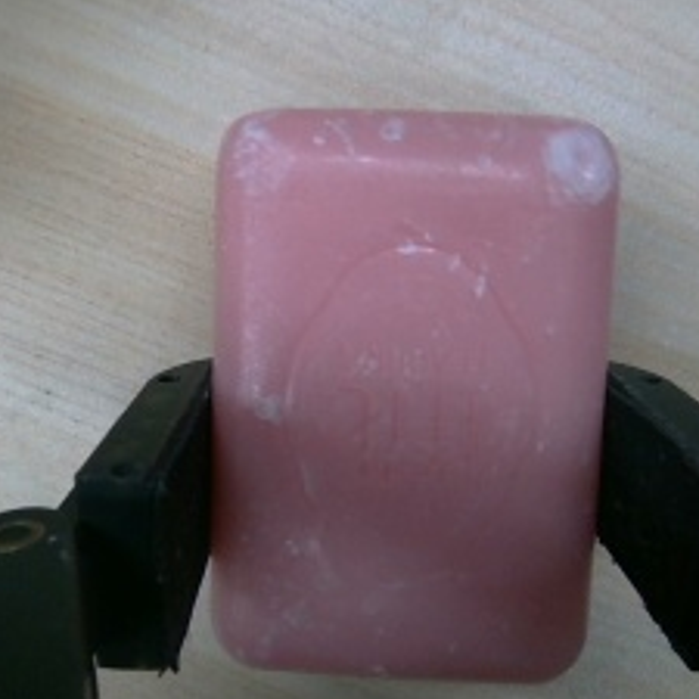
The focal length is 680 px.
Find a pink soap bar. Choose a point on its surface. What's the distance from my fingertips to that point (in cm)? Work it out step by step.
Where the fingertips would meet: pixel (394, 405), depth ~ 11.2 cm
Pink soap bar: pixel (417, 225), depth ~ 7.6 cm
Forward = object depth - fingertip depth = 7.6 - 11.2 = -3.6 cm
Right of the fingertips ~ 0.0 cm
Down from the fingertips ~ -2.2 cm
Total distance = sqrt(forward**2 + right**2 + down**2) = sqrt((-3.6)**2 + 0.0**2 + (-2.2)**2) = 4.2 cm
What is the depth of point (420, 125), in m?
0.076
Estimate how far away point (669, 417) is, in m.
0.077
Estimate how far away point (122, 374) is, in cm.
11.6
